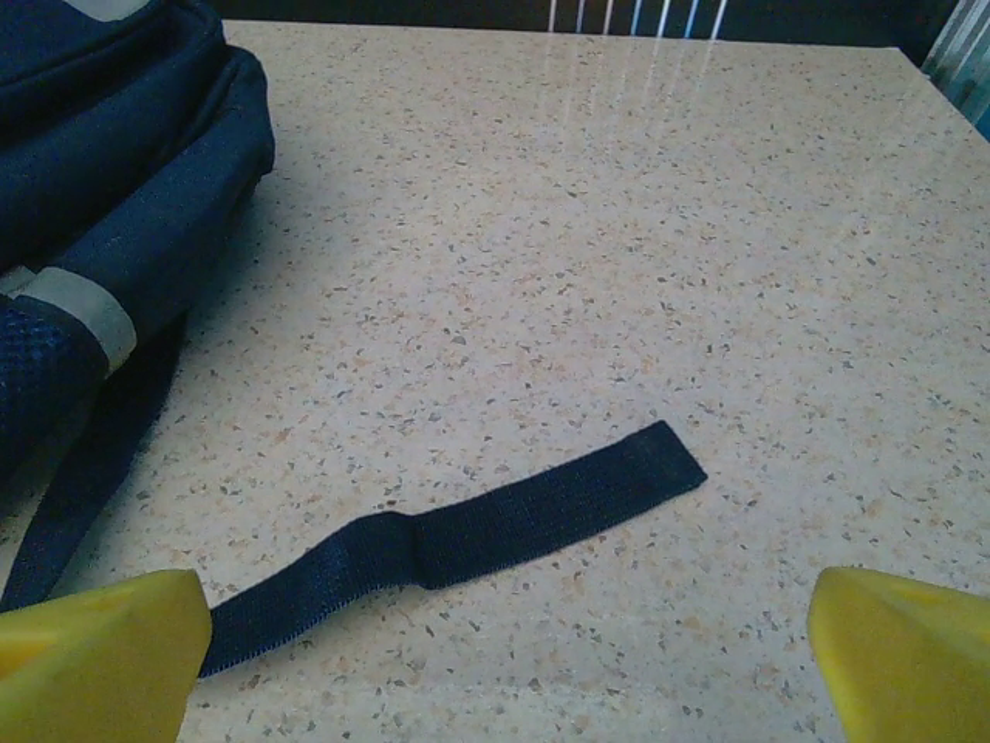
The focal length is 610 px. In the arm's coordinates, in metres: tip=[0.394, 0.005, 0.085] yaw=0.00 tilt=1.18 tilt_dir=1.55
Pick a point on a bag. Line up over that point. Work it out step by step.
Bag: pixel (135, 127)
Going straight down, the gripper lands at: (487, 714)
Error right in the image ≈ -0.121 m
Error up in the image ≈ 0.156 m
Image right, in the arm's axes = (cos(yaw), sin(yaw)) = (cos(0.00), sin(0.00)) = (1.000, 0.000)
Image up, in the arm's axes = (-sin(yaw), cos(yaw)) = (0.000, 1.000)
Move = error right · image right + error up · image up = -0.121 · (1.000, 0.000) + 0.156 · (0.000, 1.000) = (-0.121, 0.156) m
New position = tip + move = (0.394, 0.005) + (-0.121, 0.156) = (0.273, 0.161) m
Distance to move = √((-0.121)² + 0.156²) = 0.197 m
Already lined up (within 0.02 m)? 0.197 ≥ 0.02, so no
